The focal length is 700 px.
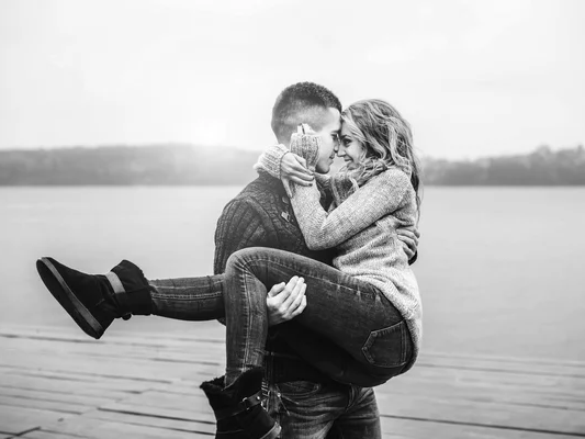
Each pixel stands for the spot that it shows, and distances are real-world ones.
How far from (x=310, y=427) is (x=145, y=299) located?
1.85 feet

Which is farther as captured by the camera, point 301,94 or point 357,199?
point 301,94

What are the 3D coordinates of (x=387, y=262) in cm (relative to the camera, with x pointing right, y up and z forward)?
(24, -11, 175)

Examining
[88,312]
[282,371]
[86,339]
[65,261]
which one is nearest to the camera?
[88,312]

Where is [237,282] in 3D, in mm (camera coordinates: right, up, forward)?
(-120, -138, 1544)

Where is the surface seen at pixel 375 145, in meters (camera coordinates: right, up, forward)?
(0.22, 0.20, 1.87)

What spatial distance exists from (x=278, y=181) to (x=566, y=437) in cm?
185

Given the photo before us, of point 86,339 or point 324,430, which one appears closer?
point 324,430

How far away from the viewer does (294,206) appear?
179cm

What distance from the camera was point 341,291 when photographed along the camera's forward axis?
1638 mm

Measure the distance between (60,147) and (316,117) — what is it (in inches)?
563

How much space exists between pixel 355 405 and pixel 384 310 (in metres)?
0.39

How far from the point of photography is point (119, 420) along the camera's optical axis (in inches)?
125

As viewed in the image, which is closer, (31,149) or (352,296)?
(352,296)

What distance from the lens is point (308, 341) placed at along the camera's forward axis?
175 centimetres

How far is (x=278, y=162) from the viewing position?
1818 mm

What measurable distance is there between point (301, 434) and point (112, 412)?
1.83 m

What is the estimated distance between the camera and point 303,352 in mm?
1758

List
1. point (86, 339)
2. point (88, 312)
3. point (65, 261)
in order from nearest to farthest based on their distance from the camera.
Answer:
point (88, 312) → point (86, 339) → point (65, 261)

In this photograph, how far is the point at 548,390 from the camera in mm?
3622

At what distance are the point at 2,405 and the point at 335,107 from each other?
2.40m

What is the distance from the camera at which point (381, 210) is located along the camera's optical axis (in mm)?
1759

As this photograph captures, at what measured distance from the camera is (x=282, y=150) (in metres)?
1.83
